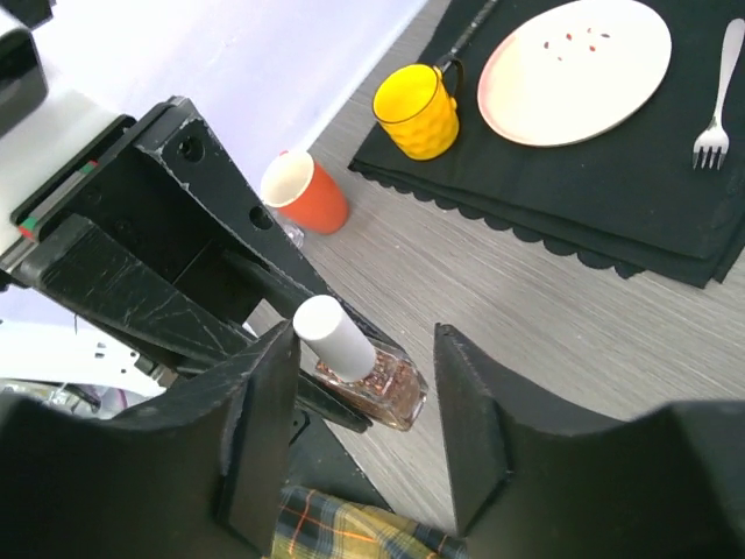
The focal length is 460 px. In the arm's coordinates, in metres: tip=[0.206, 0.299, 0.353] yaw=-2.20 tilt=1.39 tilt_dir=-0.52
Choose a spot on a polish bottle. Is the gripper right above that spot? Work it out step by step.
Polish bottle: at (376, 377)
Where the gripper would land: (365, 334)
Error right in the picture ~ -0.005 m (measured parallel to the ground, though from here the point appears right of the landing spot)
Error up in the picture ~ -0.010 m
Picture right, in the arm's axes = (cos(yaw), sin(yaw)) = (cos(-2.20), sin(-2.20)) = (-0.589, -0.808)
Picture up, in the arm's axes = (-sin(yaw), cos(yaw)) = (0.808, -0.589)
Move = error right * picture right + error up * picture up = -0.005 * (-0.589, -0.808) + (-0.010) * (0.808, -0.589) = (-0.005, 0.010) m
Target = tip + move = (0.206, 0.299) + (-0.005, 0.010) = (0.201, 0.309) m
Length of the move = sqrt((-0.005)**2 + 0.010**2) = 0.011 m
Lined up (within 0.02 m)? 0.011 < 0.02, so yes
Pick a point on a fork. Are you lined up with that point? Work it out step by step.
Fork: at (712, 144)
Where the gripper would land: (365, 334)
Error right in the picture ~ 0.192 m
Error up in the picture ~ 0.260 m
Picture right, in the arm's axes = (cos(yaw), sin(yaw)) = (cos(-2.20), sin(-2.20)) = (-0.589, -0.808)
Picture up, in the arm's axes = (-sin(yaw), cos(yaw)) = (0.808, -0.589)
Move = error right * picture right + error up * picture up = 0.192 * (-0.589, -0.808) + 0.260 * (0.808, -0.589) = (0.097, -0.308) m
Target = tip + move = (0.206, 0.299) + (0.097, -0.308) = (0.303, -0.009) m
Length of the move = sqrt(0.097**2 + (-0.308)**2) = 0.323 m
Lined up (within 0.02 m)? 0.323 >= 0.02, so no
